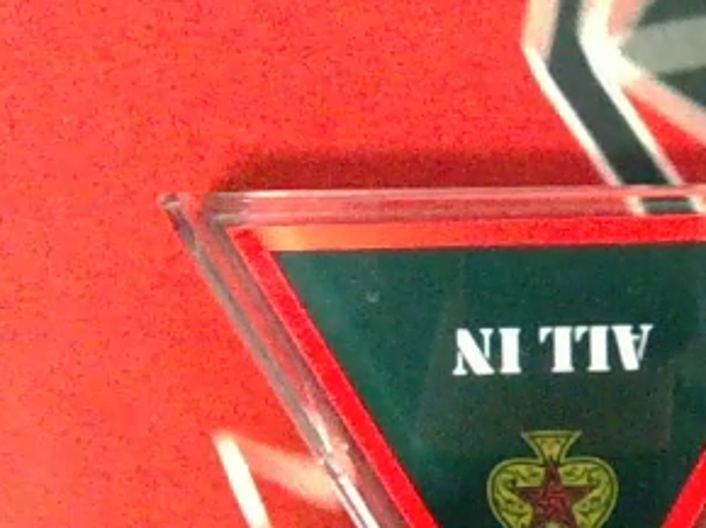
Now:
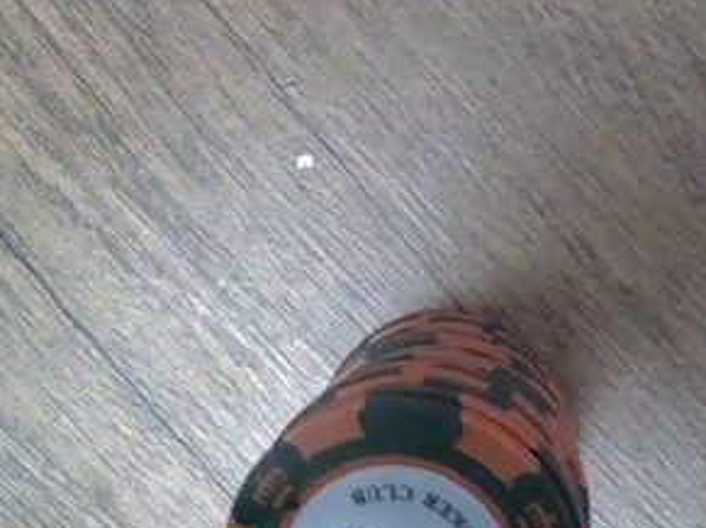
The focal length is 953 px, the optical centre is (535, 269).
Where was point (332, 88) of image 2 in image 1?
out of view
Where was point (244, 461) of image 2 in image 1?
out of view
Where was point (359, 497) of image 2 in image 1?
out of view
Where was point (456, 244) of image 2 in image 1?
out of view
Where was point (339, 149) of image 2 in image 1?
out of view
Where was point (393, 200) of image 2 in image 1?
out of view
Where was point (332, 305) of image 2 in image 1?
out of view
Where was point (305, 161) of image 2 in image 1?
out of view
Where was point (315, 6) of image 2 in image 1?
out of view
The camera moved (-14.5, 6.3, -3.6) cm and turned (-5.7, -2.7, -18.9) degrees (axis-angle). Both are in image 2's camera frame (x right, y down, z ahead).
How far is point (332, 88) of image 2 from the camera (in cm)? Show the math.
Match in image 1: out of view, so can't triangulate
Depth by eye ≈ 15.1 cm
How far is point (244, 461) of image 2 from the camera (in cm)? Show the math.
Match in image 1: out of view, so can't triangulate
Depth by eye ≈ 16.1 cm
